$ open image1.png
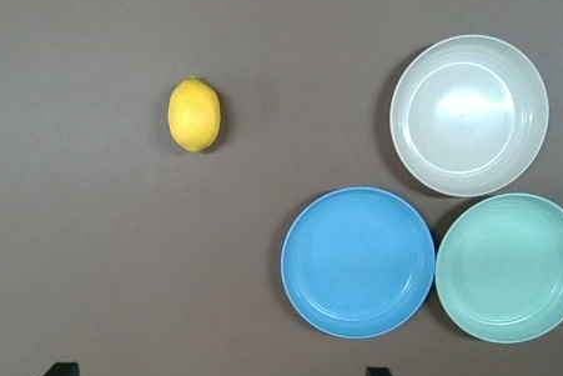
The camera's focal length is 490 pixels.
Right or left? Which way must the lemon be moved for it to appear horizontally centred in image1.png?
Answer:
Right.
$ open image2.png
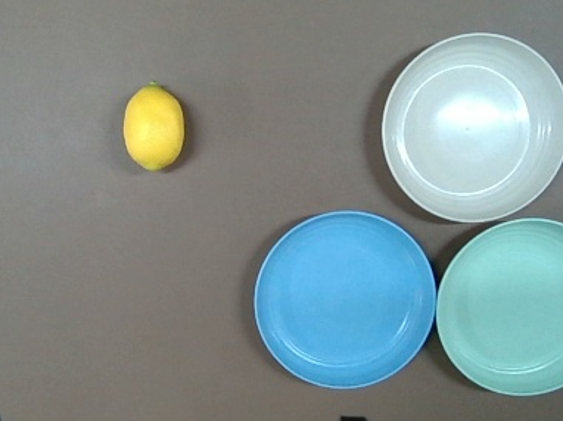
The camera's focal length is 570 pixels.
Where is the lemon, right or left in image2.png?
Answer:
Left.
